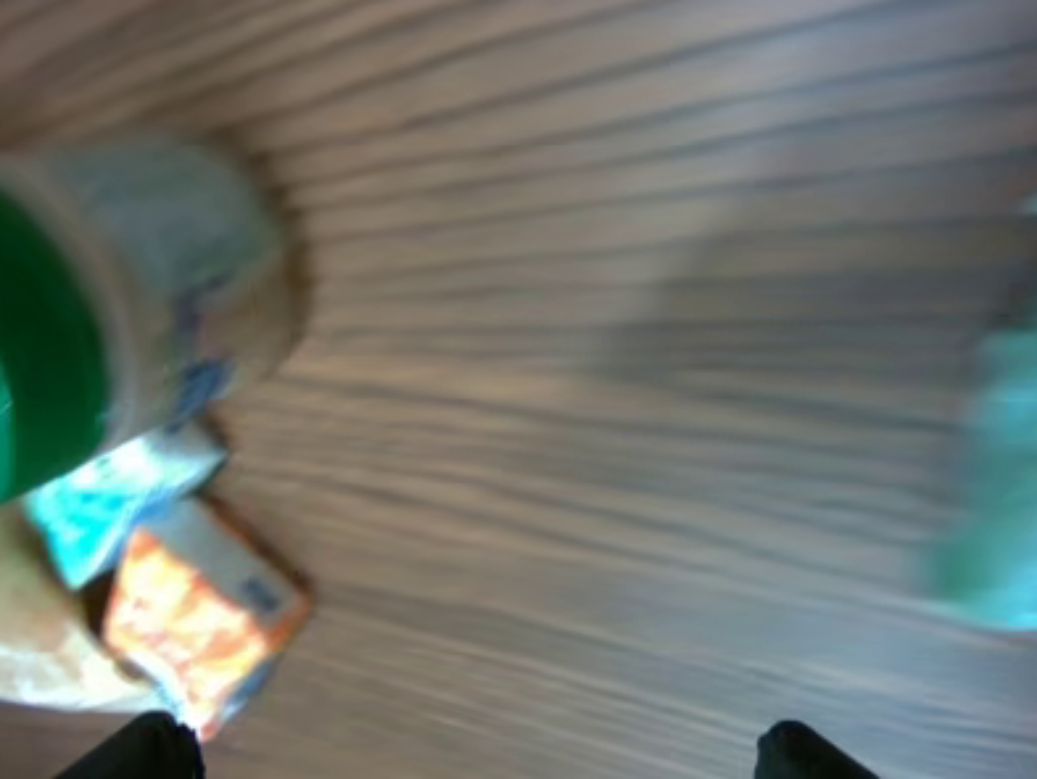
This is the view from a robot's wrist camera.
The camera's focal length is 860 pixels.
If you read the image row by row starting at the bottom edge, which of the jar or the orange packet near (212, 606) comes up first? Format: JSON
Answer:
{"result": "the orange packet"}
In a depth map from this camera where larger values mean farther, would the orange packet near (212, 606) have a smaller value than the jar? Format: JSON
Answer:
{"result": "no"}
Under the convention that brightness falls off with distance from the lens in a depth image, which object shows up more dimly, the jar or the orange packet near (212, 606)? Format: JSON
Answer:
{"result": "the orange packet"}
For the longest reach from an image edge to the jar, should the arm enter from the right or left edge? Format: JSON
Answer:
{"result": "right"}
